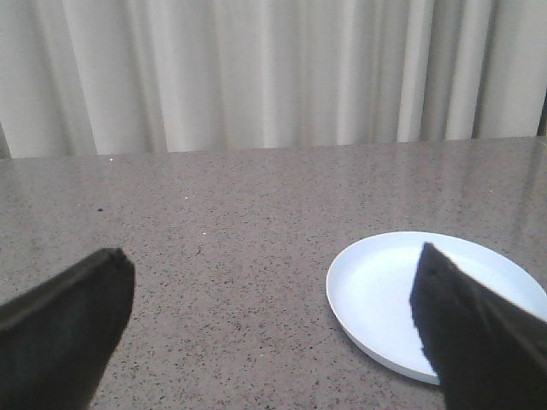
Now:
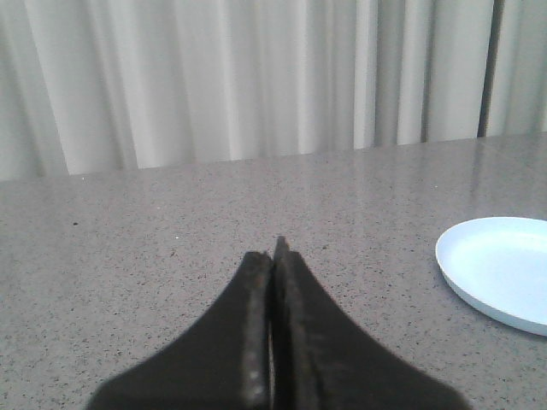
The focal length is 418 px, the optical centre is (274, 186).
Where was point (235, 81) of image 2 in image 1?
[273, 64]
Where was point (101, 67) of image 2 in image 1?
[133, 43]
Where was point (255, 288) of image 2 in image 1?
on the gripper
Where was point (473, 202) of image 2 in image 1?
[535, 214]
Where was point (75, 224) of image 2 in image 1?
[100, 210]
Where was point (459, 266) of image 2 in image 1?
[521, 293]
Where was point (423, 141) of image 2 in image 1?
[475, 137]
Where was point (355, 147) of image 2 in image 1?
[399, 140]
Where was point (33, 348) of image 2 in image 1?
hidden
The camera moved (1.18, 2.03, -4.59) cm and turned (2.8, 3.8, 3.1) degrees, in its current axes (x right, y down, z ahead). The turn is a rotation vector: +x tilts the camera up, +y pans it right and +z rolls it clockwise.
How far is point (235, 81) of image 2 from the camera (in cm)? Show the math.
Match in image 1: (273, 64)
Lens distortion: small
With the camera's turn undone = (273, 64) rotated by (-2.8, -3.8, -3.1) degrees = (239, 87)
Parallax in y = 87 - 81 = 6 px, too small to triangulate
Depth ~ 74.0 cm
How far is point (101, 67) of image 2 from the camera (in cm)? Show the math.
Match in image 1: (133, 43)
Lens distortion: small
With the camera's turn undone = (133, 43) rotated by (-2.8, -3.8, -3.1) degrees = (97, 71)
Parallax in x = 97 - 101 = -4 px, too small to triangulate
Depth ~ 72.6 cm
